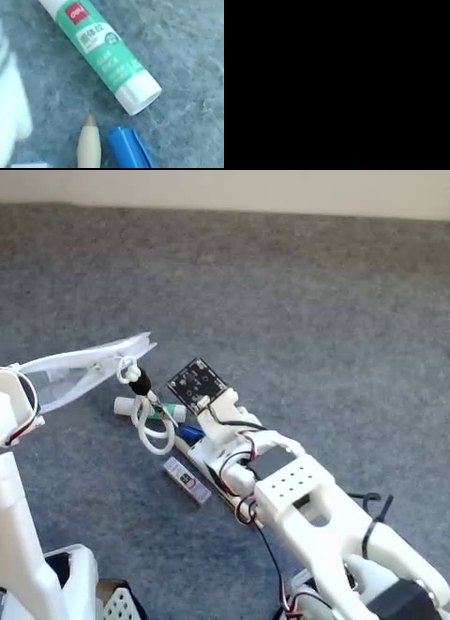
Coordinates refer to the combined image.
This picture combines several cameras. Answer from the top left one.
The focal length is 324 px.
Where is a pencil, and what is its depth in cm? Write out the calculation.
Pixel: (89, 154)
Edge pixels: (77, 154), (101, 154)
Apparent size = 101 - 77 = 24 px
Actual size ~ 1.1 cm
Depth = focal length * actual size / apparent size = 324 * 1.1 / 24 = 14.9 cm
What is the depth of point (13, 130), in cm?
15.8
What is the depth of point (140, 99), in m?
0.152
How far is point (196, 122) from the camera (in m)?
0.170
